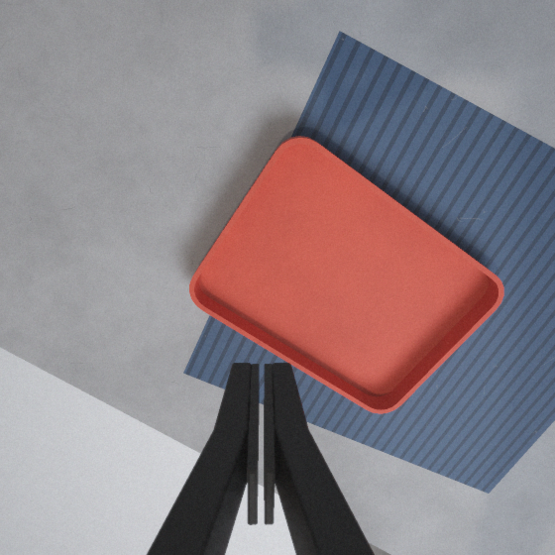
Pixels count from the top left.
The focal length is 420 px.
### camera to the spot at (x=375, y=55) distance pls
(in m)
0.242

### Under 0.39 m from the camera, the tray at (x=342, y=279)?
Yes

### From the camera, how far is the spot at (x=14, y=186) in m?
0.275

### Which has the larger distance to the camera, the spot at (x=83, y=371) or the spot at (x=111, y=81)?
spot at (x=83, y=371)

### How far away from the viewer does the spot at (x=468, y=53) sit in m?
0.241

### Which lies at a shorter distance from the camera: the spot at (x=301, y=118) or the spot at (x=45, y=522)?
spot at (x=301, y=118)

### Roughly how far is the spot at (x=468, y=53) from the spot at (x=14, y=186) in the actual scene in m?
0.293

